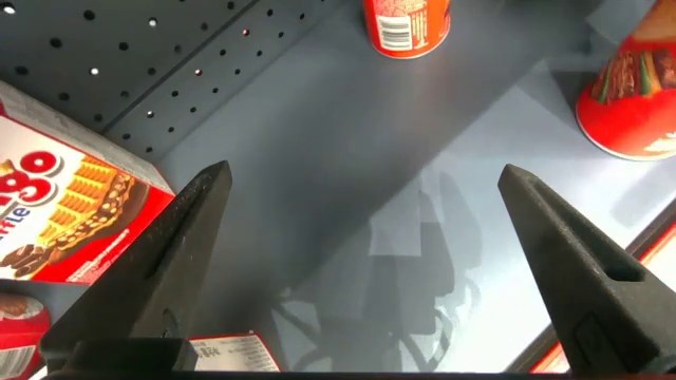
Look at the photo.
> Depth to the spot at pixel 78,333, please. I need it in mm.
That's 65 mm.
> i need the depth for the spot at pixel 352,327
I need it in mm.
Around 218 mm.
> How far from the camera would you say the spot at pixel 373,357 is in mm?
210 mm from the camera.
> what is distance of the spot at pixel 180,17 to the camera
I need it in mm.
About 231 mm from the camera.
